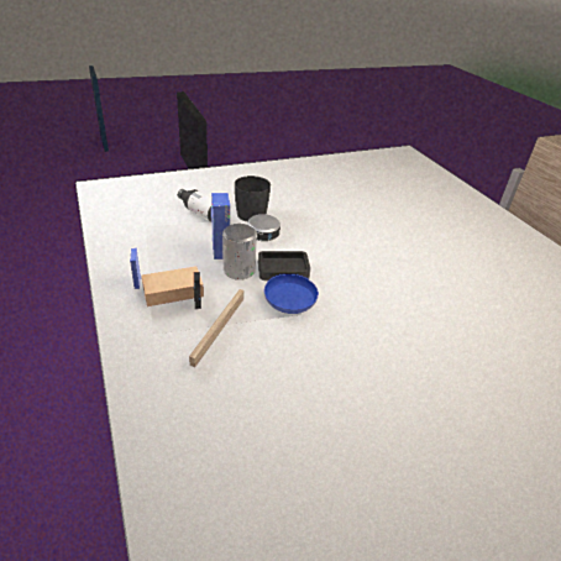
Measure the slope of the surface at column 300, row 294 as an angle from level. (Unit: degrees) 0
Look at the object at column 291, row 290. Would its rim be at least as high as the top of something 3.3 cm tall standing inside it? No.
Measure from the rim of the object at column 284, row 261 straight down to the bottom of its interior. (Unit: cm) 1.6
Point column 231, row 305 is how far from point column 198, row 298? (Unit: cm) 7.0
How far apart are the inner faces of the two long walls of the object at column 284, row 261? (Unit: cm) 6.6
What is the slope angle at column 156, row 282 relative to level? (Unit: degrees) 0
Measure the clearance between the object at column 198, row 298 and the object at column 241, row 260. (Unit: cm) 9.5
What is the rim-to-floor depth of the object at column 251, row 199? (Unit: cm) 9.2
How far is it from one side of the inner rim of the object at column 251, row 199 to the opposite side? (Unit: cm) 9.4
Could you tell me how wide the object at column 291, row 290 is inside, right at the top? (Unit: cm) 11.5
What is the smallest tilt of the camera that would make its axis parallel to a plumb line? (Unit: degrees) 52
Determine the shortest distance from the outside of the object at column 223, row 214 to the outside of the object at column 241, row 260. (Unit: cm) 1.4
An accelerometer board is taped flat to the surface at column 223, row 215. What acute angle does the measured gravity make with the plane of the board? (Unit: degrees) 0
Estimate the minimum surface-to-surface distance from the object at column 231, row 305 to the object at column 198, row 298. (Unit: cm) 5.5
